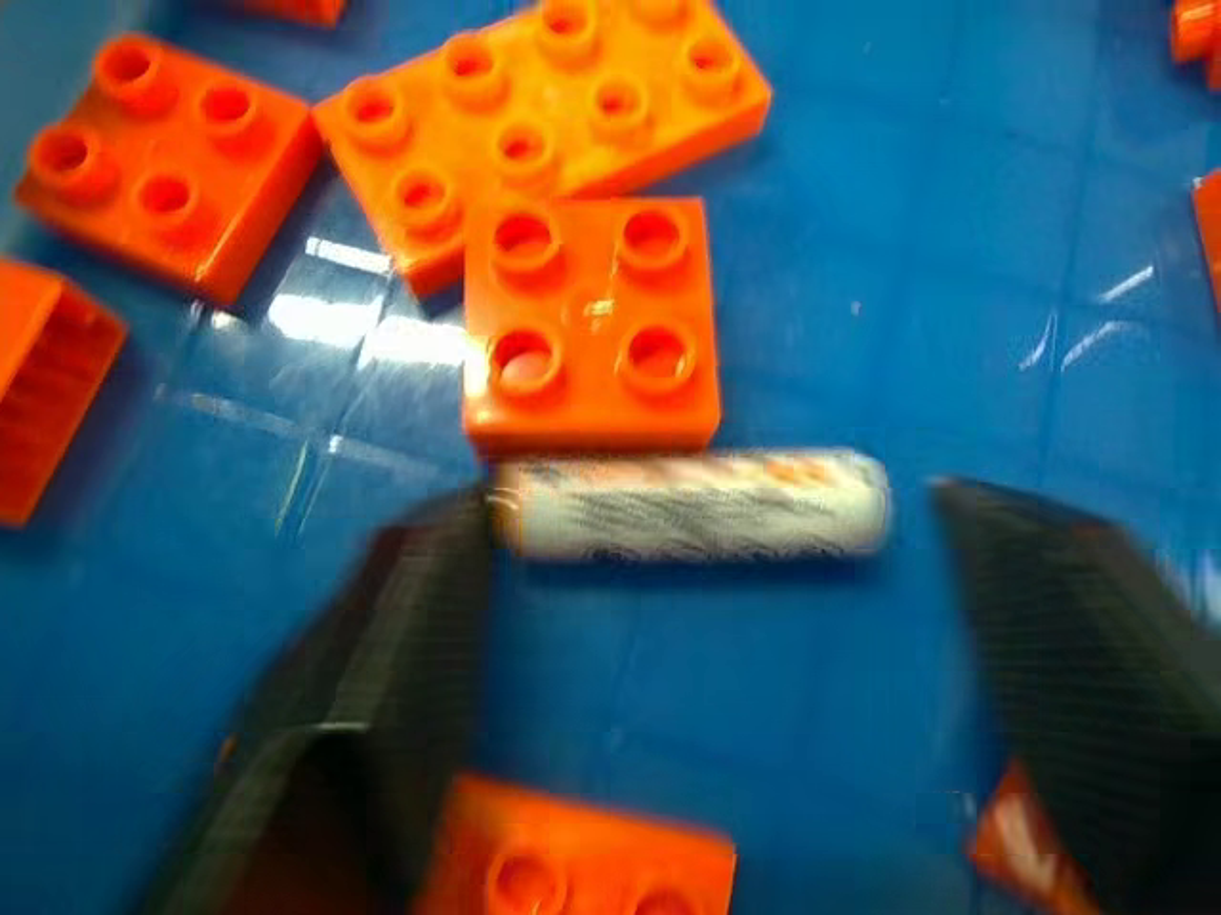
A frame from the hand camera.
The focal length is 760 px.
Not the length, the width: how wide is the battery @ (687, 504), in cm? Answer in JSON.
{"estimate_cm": 1.3}
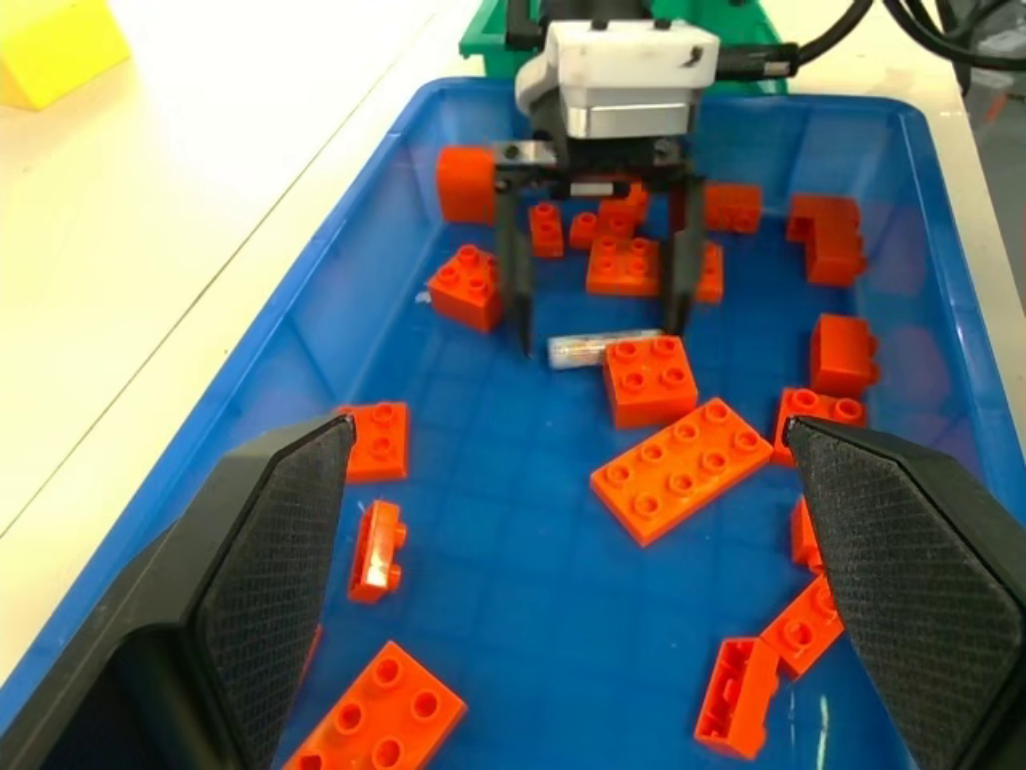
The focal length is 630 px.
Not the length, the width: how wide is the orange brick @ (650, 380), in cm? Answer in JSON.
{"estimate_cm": 3.2}
